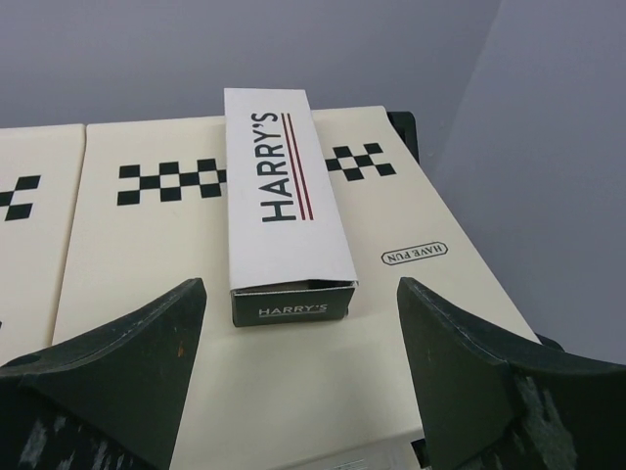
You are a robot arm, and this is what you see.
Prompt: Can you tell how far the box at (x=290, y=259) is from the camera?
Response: Its depth is about 16.9 centimetres.

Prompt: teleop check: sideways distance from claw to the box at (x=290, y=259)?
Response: Something like 0.5 centimetres left.

